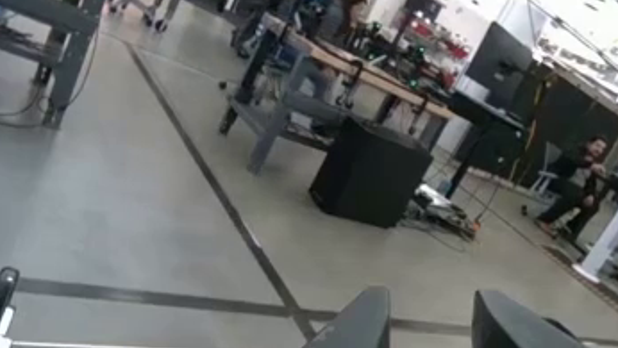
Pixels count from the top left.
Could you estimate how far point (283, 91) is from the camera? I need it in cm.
About 329.6 centimeters from the camera.
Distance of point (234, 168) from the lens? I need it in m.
Its depth is about 3.384 meters.
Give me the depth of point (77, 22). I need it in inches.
I'd say 102.0 inches.
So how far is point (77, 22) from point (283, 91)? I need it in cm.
Best guess: 109.0 centimeters.
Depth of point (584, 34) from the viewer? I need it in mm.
It's 4513 millimeters away.
